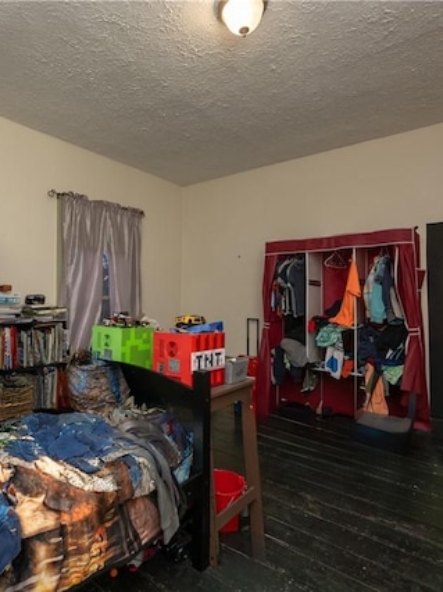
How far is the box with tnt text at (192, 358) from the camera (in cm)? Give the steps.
Edges: (152, 358), (225, 358)
Physical size ≈ 36.4 cm
Apparent size = 225 - 152 = 73 px
Focal length ≈ 360 px
Distance = focal length × physical size / apparent size = 360 × 36.4 / 73 = 179.5 cm
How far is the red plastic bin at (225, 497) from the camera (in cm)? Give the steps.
Edges: (229, 470), (229, 533)
Physical size ≈ 34.2 cm
Apparent size = 533 - 470 = 63 px
Distance = focal length × physical size / apparent size = 360 × 34.2 / 63 = 195.4 cm
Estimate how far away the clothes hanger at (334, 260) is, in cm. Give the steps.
Edges: (323, 260), (349, 260)
Physical size ≈ 28.7 cm
Apparent size = 349 - 323 = 26 px
Distance = focal length × physical size / apparent size = 360 × 28.7 / 26 = 397.4 cm
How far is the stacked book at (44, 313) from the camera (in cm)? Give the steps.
Edges: (21, 313), (66, 313)
Physical size ≈ 38.9 cm
Apparent size = 66 - 21 = 45 px
Distance = focal length × physical size / apparent size = 360 × 38.9 / 45 = 311.2 cm
